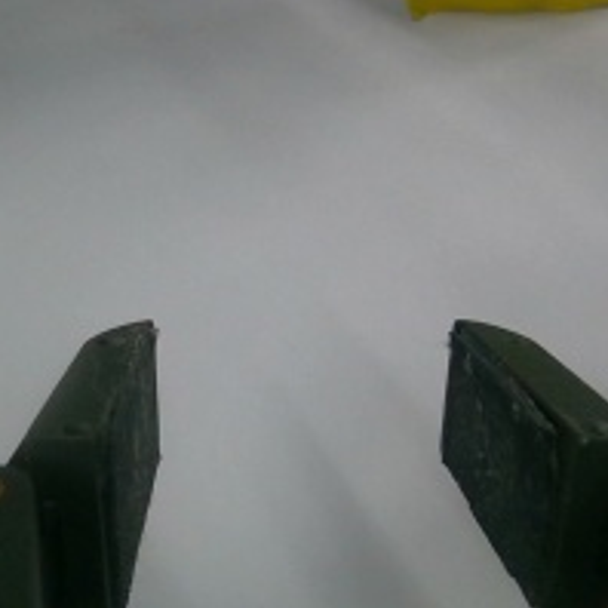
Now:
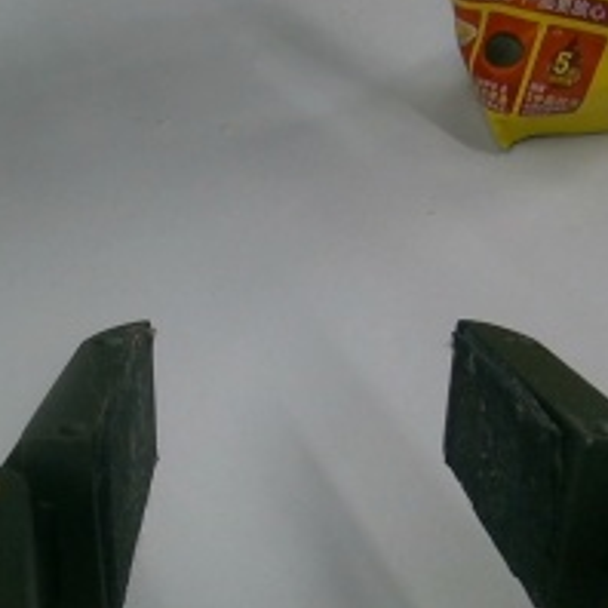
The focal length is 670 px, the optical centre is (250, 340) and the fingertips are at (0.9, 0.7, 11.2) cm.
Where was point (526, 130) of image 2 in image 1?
[434, 4]
